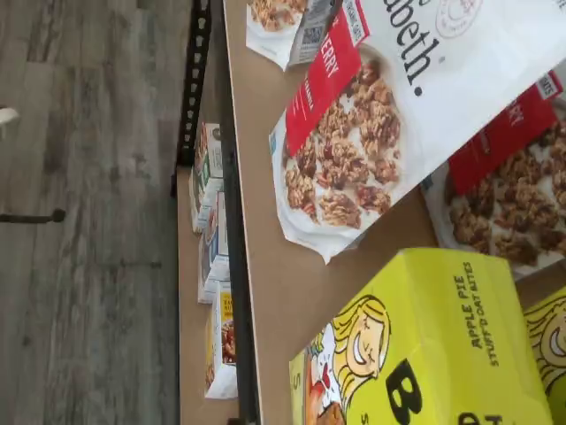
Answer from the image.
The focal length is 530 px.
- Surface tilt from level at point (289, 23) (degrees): 89 degrees
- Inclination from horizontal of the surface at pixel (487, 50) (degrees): 71 degrees
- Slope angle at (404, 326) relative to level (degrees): 85 degrees
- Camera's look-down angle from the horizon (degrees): 54 degrees
